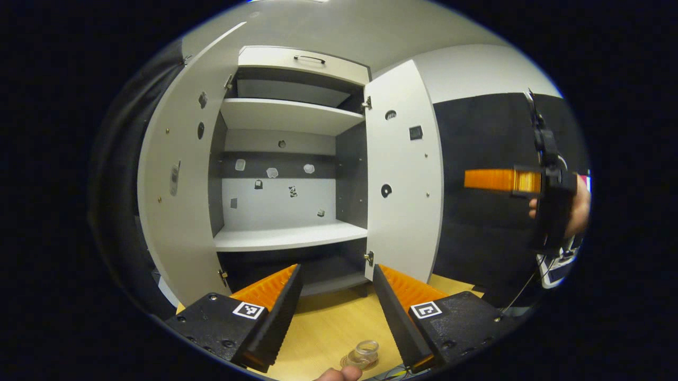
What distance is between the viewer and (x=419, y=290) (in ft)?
0.299

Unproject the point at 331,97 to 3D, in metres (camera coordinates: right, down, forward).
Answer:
(-0.030, -0.481, 0.641)

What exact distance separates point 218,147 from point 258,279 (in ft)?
1.764

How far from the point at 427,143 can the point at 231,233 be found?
0.654 meters

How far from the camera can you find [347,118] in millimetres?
560

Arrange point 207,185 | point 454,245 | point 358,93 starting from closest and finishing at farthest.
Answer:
point 207,185 < point 358,93 < point 454,245

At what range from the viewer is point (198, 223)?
0.252m

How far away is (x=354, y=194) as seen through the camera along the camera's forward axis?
0.630 metres

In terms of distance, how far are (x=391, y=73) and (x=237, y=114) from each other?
1.740 feet

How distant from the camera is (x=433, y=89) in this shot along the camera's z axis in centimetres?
135.8

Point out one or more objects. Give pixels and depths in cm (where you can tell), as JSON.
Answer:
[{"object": "pale wood-grain tabletop", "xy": [328, 323]}, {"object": "cabinet", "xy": [288, 116], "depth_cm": 51.8}]

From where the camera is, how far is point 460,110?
102.5 centimetres

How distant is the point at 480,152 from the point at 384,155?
44.87 inches

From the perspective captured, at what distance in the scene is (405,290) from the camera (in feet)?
0.311

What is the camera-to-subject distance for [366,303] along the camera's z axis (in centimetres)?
54.0

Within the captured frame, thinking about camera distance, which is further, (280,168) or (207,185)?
(280,168)

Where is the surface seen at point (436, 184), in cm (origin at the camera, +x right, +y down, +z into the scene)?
(21.6, -1.9, 32.8)

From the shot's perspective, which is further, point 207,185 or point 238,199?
point 238,199
